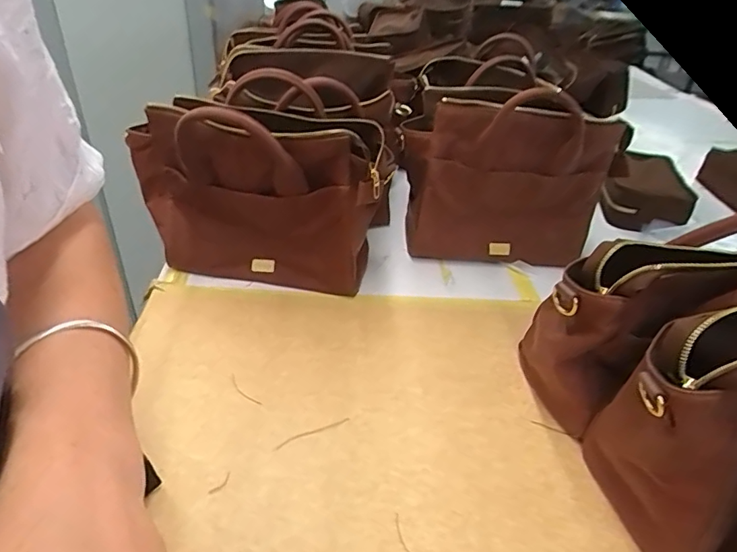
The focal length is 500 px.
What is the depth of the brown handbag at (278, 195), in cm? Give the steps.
Endpoints: (131, 160), (396, 162)
Physical size ≈ 31.6 cm
Size in pixels = √((396 - 131)² + (162 - 160)²) = 265 px
Distance from the camera = focal length × physical size / size in pixels = 500 × 31.6 / 265 = 59.6 cm
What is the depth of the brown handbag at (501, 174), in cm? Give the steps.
Endpoints: (401, 161), (621, 161)
Physical size ≈ 30.3 cm
Size in pixels = 621 - 401 = 220 px
Distance from the camera = focal length × physical size / size in pixels = 500 × 30.3 / 220 = 68.9 cm
